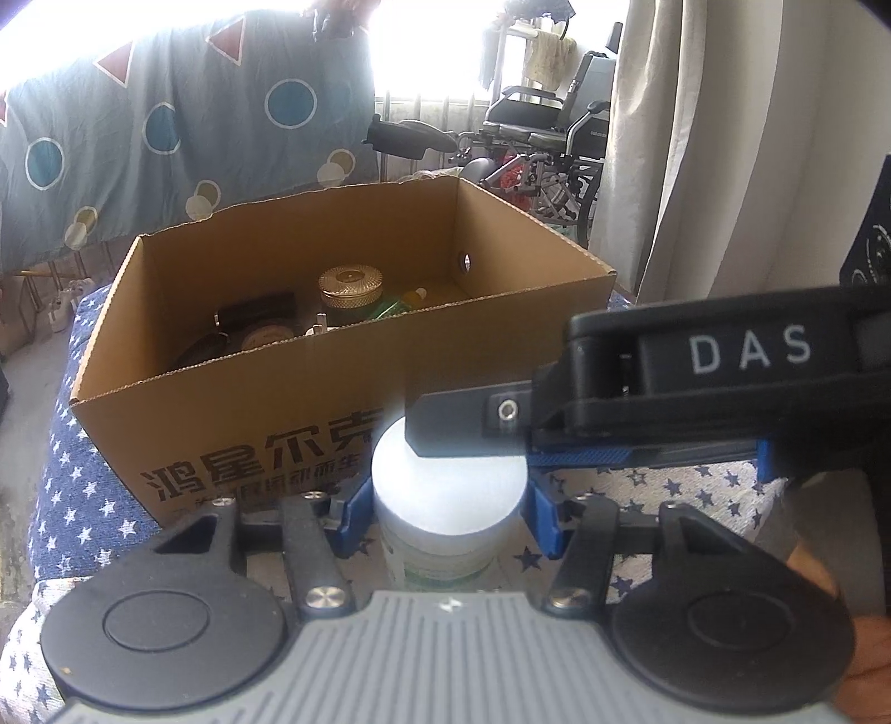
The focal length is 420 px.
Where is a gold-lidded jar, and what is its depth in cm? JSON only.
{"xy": [351, 287], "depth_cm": 32.8}
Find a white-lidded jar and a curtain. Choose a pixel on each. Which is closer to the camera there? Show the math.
White-lidded jar: at (449, 499), depth ~ 11.5 cm
Curtain: at (696, 140), depth ~ 78.4 cm
Comparison: 11.5 < 78.4
Closer: white-lidded jar
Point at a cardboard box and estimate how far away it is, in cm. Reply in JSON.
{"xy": [268, 401], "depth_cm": 18.0}
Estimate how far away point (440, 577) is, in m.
0.127
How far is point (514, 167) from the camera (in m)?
1.187
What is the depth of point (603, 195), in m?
1.189
